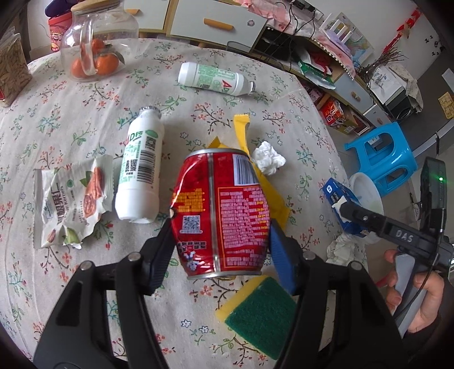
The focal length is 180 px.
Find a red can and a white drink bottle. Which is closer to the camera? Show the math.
Red can: at (221, 216), depth ≈ 9.9 cm
White drink bottle: at (139, 173), depth ≈ 12.7 cm
Comparison: 9.9 < 12.7
Closer: red can
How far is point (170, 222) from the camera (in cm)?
10.1
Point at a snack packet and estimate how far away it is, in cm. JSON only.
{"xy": [71, 204], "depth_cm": 11.5}
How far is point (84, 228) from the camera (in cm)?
11.0
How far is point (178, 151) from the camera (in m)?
0.187
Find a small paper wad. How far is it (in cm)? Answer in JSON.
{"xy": [268, 160], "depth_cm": 19.6}
